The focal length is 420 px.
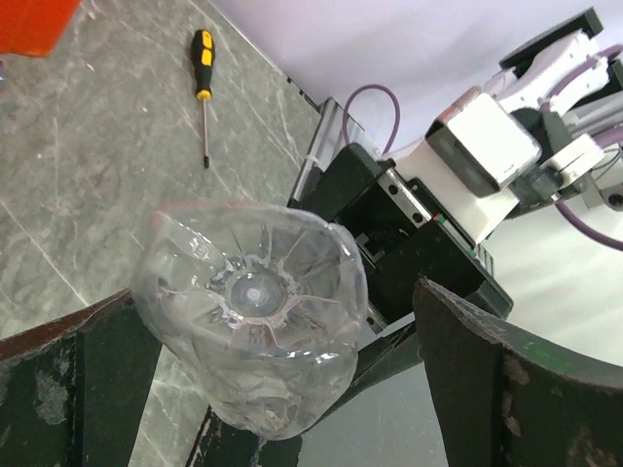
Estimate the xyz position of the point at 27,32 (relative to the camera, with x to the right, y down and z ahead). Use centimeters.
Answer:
(-25.6, -18.1, 37.3)

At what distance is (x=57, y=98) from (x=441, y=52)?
1.789ft

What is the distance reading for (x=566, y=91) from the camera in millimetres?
393

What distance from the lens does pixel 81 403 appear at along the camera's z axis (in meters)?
0.090

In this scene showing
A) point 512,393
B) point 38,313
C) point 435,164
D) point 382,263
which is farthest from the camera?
point 38,313

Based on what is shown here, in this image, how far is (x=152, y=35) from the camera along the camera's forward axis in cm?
52.1

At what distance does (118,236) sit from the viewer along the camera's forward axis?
0.396 metres

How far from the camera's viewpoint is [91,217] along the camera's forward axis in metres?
0.385

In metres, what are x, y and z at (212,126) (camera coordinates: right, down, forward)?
(-0.126, -0.136, 0.536)

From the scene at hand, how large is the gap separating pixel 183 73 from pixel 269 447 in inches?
17.79

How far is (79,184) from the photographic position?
38.8 centimetres

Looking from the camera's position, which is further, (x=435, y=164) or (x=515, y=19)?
(x=515, y=19)

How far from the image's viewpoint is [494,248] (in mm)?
1094

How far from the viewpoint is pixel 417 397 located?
62.1 centimetres

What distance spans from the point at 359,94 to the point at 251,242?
0.691 metres

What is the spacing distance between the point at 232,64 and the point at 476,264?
1.691 ft

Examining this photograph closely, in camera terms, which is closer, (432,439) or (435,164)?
(435,164)
